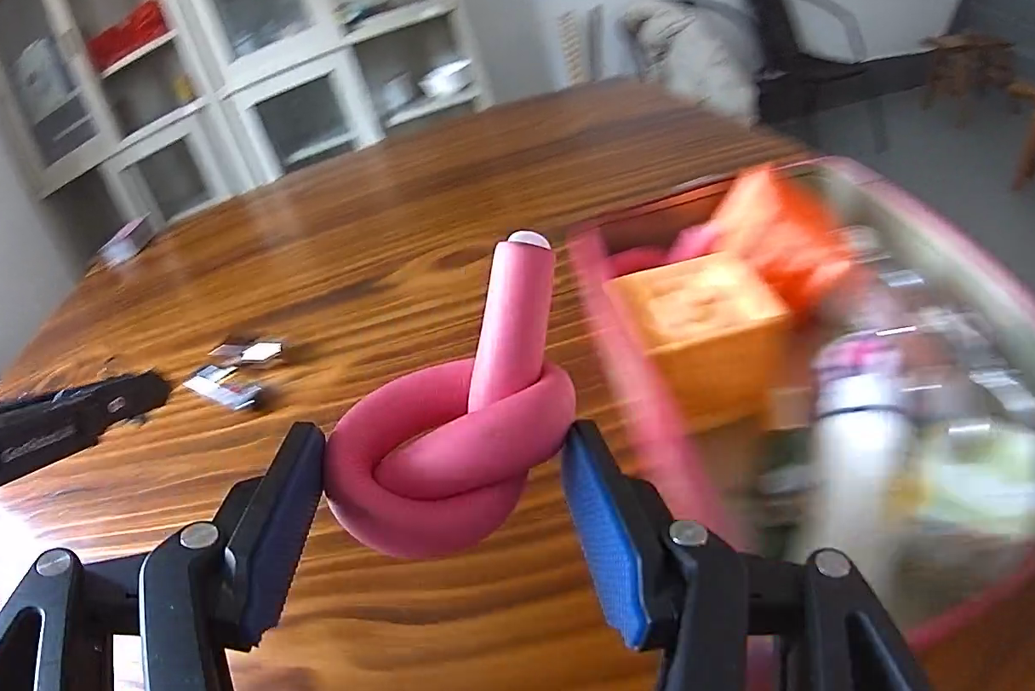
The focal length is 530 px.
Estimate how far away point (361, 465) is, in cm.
11.5
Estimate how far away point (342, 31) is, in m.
1.456
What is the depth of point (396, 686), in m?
0.156
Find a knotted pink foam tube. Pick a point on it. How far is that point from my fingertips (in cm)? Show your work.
Where the fingertips would meet: pixel (444, 442), depth ~ 12.9 cm
Knotted pink foam tube: pixel (431, 459), depth ~ 11.1 cm
Ahead = object depth - fingertip depth = 11.1 - 12.9 = -1.8 cm
Right of the fingertips ~ -0.3 cm
Down from the fingertips ~ -0.1 cm
Distance = sqrt(ahead**2 + right**2 + down**2) = sqrt((-1.8)**2 + (-0.3)**2 + (-0.1)**2) = 1.8 cm
